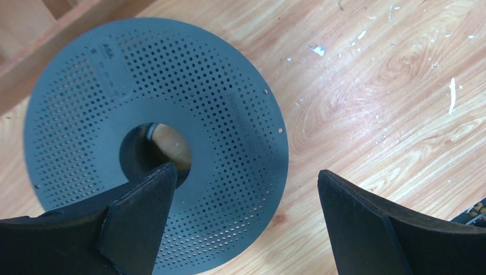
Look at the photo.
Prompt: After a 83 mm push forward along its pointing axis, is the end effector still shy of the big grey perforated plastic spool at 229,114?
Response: No

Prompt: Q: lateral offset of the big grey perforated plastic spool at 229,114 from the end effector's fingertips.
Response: Best guess: 13 mm to the left.

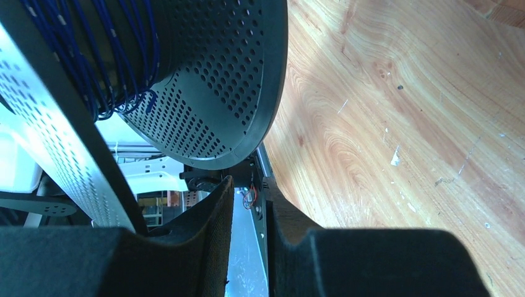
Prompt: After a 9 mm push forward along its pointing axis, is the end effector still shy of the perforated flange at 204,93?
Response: Yes

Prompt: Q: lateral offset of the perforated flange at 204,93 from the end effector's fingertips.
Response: Best guess: 21 mm to the left.

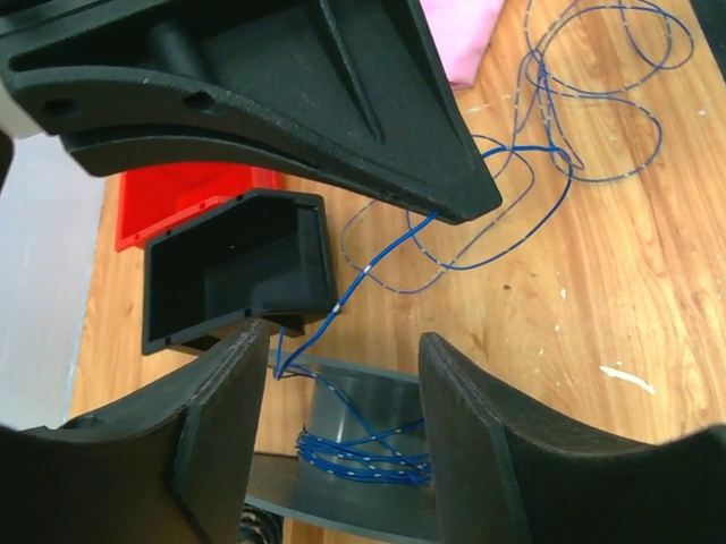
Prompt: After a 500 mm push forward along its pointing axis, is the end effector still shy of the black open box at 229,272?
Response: No

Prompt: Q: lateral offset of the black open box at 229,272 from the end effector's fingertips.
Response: Best guess: 128 mm to the left.

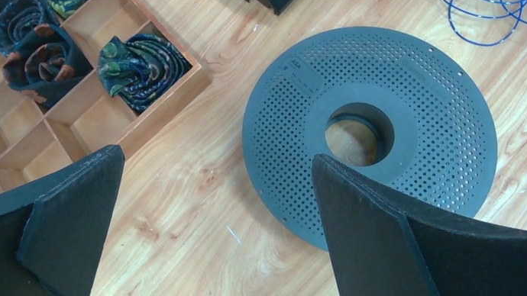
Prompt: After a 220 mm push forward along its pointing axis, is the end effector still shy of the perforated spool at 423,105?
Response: No

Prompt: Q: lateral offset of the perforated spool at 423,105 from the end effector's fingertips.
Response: Best guess: 168 mm to the right.

